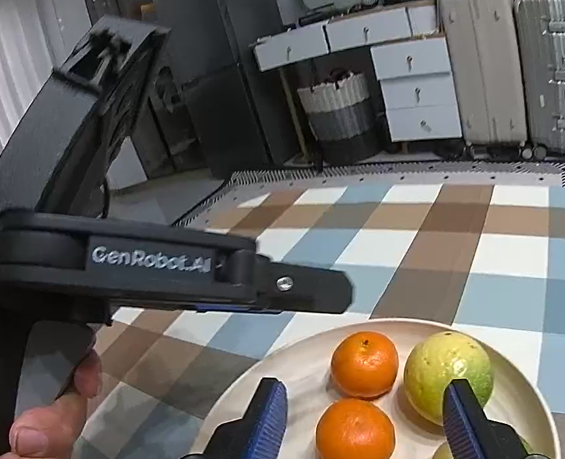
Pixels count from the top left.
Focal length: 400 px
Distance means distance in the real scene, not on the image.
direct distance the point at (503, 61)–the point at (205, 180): 2.23 m.
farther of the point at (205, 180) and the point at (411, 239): The point at (205, 180).
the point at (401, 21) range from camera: 1.70 m.
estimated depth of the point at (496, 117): 1.66 m.
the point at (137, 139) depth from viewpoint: 3.69 m.
